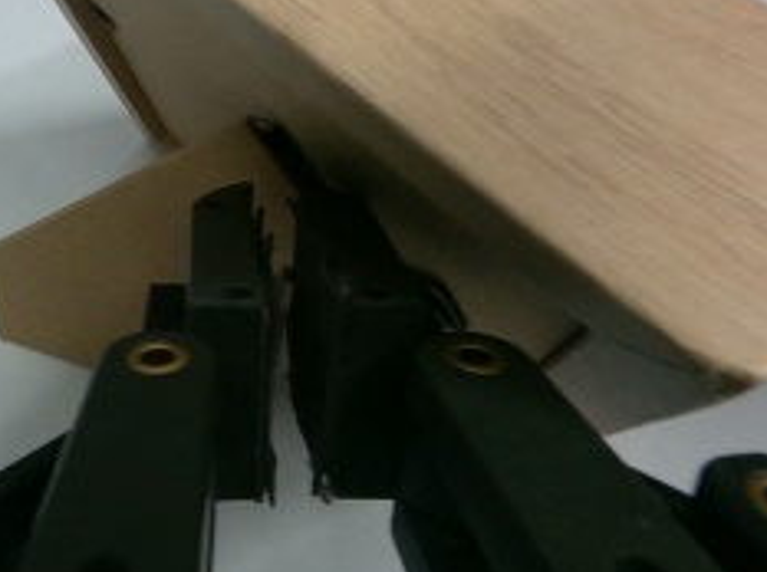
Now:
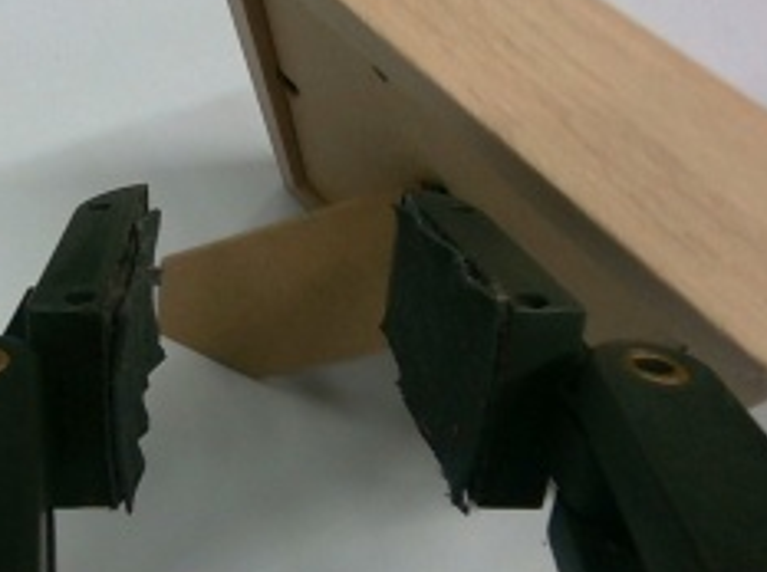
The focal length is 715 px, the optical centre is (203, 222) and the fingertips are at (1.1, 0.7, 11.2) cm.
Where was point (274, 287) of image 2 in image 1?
[110, 273]
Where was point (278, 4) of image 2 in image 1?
out of view
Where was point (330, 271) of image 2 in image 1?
[169, 245]
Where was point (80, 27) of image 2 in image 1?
out of view
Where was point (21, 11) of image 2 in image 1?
out of view
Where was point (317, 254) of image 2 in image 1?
[145, 228]
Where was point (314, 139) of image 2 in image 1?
[150, 78]
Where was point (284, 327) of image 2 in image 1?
[140, 312]
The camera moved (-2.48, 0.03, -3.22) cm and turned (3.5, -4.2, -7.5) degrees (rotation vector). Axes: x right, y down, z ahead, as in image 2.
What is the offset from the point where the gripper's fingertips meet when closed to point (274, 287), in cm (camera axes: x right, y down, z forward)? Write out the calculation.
In image 1: (110, 273)
Lens distortion: small
With the camera's turn undone = (110, 273) rotated by (-3.5, 4.2, 7.5) degrees = (154, 307)
Shift in x = 154 − 274 = -120 px
Pixels from centre = 154 − 203 = -49 px
Depth = (focal length × move right − pixels from centre × move ahead) / shift = (715 × (-2.48) − (-49) × (-3.22)) / (-120) = (-1773.2 − 157.78) / (-120) = -1930.98 / (-120) = 16.1 cm
Right of the camera = (x − centre x) × depth / focal length = (274 − 203) × 16.1 / 715 = 1.6 cm
Down from the camera = (y − centre y) × depth / focal length = (287 − 222) × 16.1 / 715 = 1.5 cm
Offset = (right, down, depth) − fingertips = (1.6, 1.5, 16.1) − (1.1, 0.7, 11.2) = (0.5, 0.8, 4.9) cm
Between the fingers? no
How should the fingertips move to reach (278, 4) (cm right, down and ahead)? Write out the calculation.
In image 1: out of view, so can't triangulate
Depth ≈ 14.6 cm
Right of the camera = (x − centre x) × depth / focal length = (278 − 203) × 14.6 / 715 = 1.5 cm
Down from the camera = (y − centre y) × depth / focal length = (4 − 222) × 14.6 / 715 = -4.5 cm
Offset = (right, down, depth) − fingertips = (1.5, -4.5, 14.6) − (1.1, 0.7, 11.2) = (0.4, -5.2, 3.4) cm
Between the fingers? no
